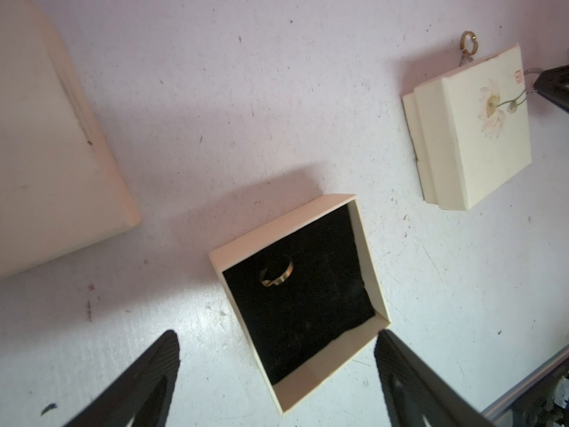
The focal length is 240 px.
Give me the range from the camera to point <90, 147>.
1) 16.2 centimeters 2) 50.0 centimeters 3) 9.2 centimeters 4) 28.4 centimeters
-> 3
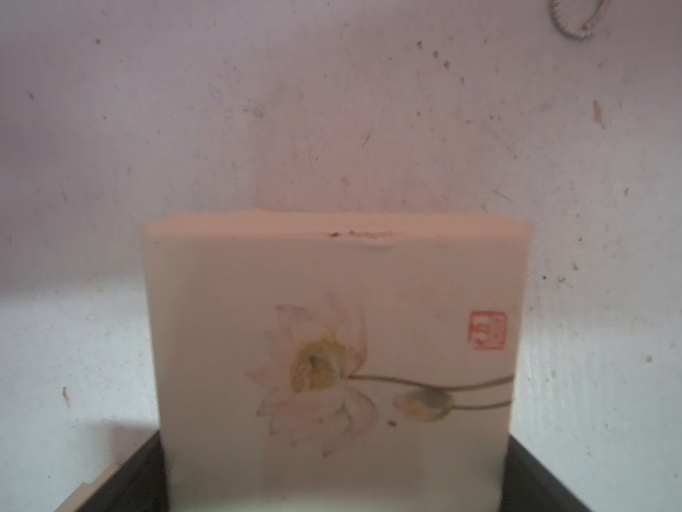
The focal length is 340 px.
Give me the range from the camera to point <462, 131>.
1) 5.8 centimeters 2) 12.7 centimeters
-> 2
